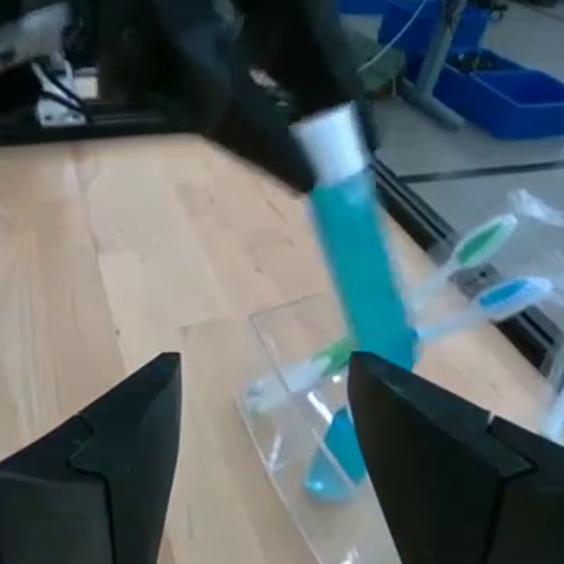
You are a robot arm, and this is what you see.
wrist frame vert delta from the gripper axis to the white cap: 4.5 cm up.
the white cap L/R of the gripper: Right.
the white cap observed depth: 15.5 cm.
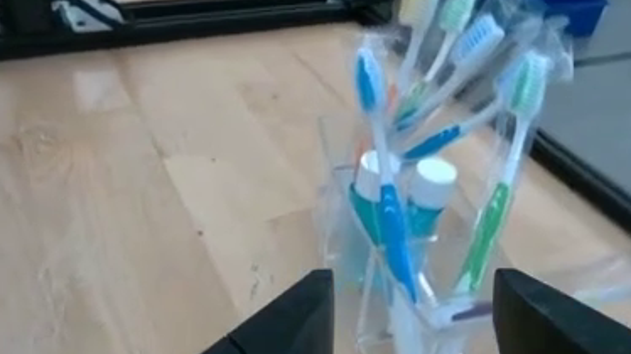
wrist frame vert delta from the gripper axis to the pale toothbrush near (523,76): 1.7 cm up.
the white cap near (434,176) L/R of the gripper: Right.
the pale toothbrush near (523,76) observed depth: 26.7 cm.
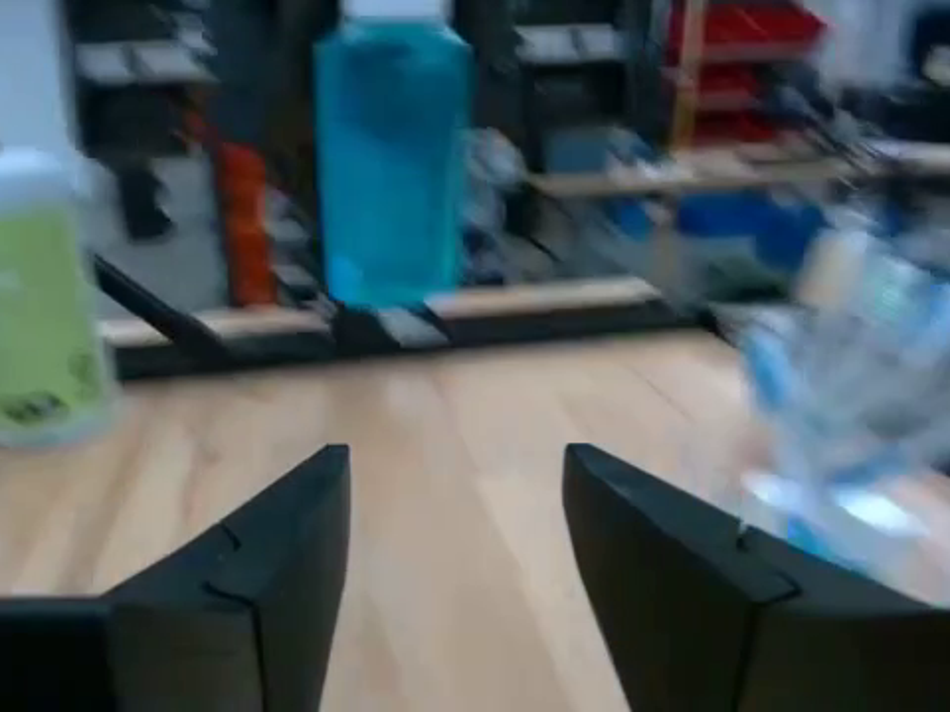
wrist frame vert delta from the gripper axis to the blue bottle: 6.9 cm up.
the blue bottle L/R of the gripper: Left.
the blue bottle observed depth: 14.9 cm.
